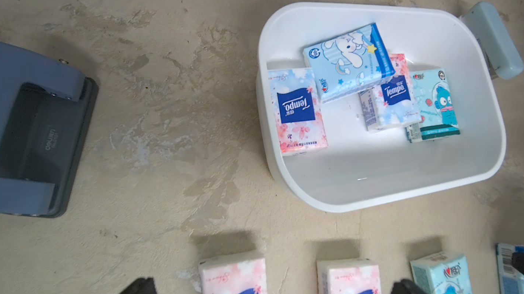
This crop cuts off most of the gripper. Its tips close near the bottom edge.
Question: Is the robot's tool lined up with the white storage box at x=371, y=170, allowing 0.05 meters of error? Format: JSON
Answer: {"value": false}

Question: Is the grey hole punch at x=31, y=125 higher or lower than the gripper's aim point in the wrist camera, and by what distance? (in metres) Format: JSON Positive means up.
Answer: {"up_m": 0.021}

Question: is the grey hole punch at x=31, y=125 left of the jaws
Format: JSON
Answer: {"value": true}

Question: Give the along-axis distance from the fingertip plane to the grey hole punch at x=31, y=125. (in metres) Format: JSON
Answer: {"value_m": 0.108}

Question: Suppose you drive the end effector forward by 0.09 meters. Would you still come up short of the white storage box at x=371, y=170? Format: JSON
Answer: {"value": true}

